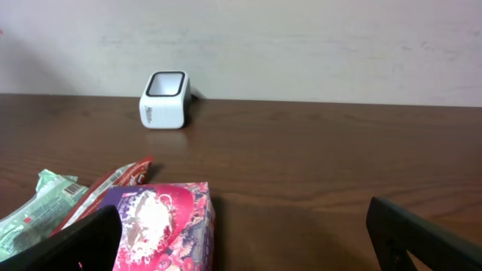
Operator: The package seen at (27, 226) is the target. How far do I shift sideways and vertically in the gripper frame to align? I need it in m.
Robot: 0.223 metres left and 0.123 metres down
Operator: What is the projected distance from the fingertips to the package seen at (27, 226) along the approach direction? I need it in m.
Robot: 0.118 metres
